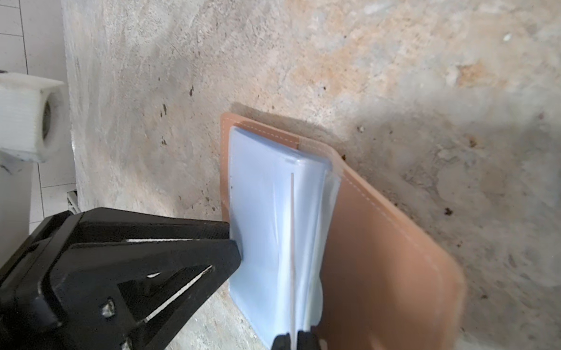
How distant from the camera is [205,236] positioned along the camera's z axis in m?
0.193

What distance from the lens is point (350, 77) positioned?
126mm

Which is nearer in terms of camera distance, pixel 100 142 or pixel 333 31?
pixel 333 31

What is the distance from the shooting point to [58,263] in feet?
0.480

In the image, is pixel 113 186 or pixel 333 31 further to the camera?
pixel 113 186

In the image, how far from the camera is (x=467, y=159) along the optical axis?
9.8 cm

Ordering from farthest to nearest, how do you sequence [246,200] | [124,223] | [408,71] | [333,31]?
[124,223]
[246,200]
[333,31]
[408,71]

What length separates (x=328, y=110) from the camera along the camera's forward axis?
0.138 m

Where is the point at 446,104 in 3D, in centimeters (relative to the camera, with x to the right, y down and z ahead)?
(5.4, -2.1, 10.1)

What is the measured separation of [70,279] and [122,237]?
0.047 m

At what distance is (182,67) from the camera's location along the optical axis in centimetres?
23.1

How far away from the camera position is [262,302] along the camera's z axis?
0.544 feet

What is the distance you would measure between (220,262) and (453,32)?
5.76 inches

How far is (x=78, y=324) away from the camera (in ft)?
0.482

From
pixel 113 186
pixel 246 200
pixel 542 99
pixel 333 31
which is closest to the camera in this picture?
pixel 542 99

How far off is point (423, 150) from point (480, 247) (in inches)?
1.33

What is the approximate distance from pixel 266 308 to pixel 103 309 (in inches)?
2.92

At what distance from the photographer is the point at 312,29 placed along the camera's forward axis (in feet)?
0.452

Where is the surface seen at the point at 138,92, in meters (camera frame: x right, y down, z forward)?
(-0.130, -0.071, 0.300)

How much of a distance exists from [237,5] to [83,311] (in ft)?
0.517

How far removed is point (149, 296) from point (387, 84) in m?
0.158

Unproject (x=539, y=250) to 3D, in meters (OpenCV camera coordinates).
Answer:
(0.074, 0.020, 0.088)
